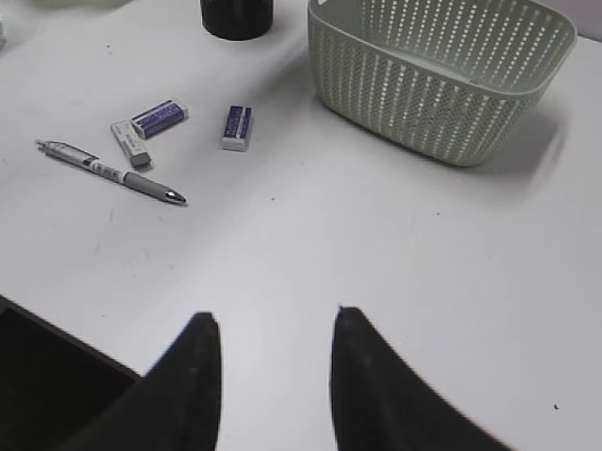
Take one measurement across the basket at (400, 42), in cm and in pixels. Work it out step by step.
Physical size ≈ 19.6 cm
Edge pixels: (309, 9), (538, 101)
Size in pixels = √((538 - 309)² + (101 - 9)²) = 247 px
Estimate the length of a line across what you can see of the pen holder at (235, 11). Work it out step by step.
Physical size ≈ 7.1 cm
Edge pixels: (202, 13), (272, 13)
Size in pixels = 272 - 202 = 70 px
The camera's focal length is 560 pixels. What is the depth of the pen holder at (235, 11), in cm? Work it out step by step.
Depth = focal length × physical size / size in pixels = 560 × 7.1 / 70 = 56.8 cm
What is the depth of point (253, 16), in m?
0.570
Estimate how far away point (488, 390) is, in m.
0.351
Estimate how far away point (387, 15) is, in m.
0.551
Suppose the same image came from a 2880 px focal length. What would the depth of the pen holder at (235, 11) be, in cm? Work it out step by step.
Depth = focal length × physical size / size in pixels = 2880 × 7.1 / 70 = 292.1 cm
